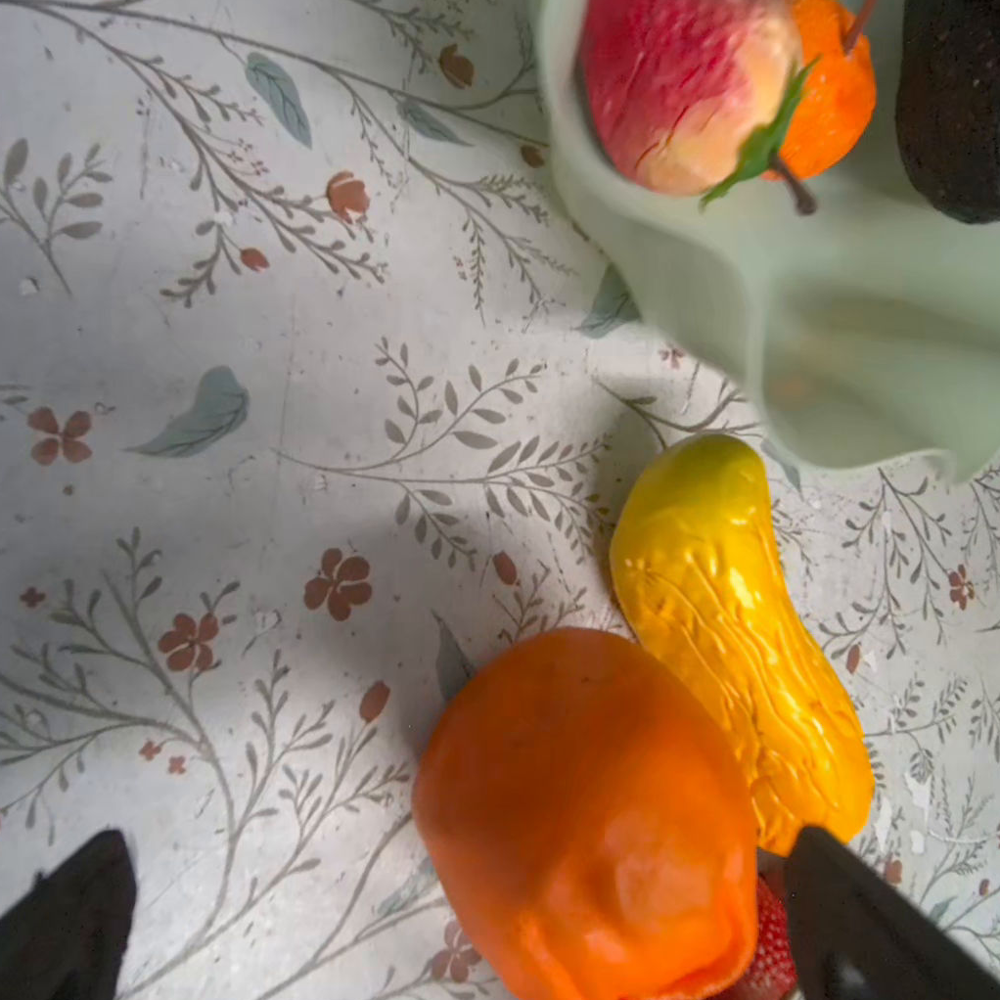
Taken left-right from the claw, the ridged yellow fruit seen at (706, 605) is located 7 cm to the right.
Aiming the tool tip at the strawberry seen at (765, 984) without moving forward requires 8 cm to the right and 10 cm down.
Only counting the approach direction, the ridged yellow fruit seen at (706, 605) is forward of the fingertip plane by 8 cm.
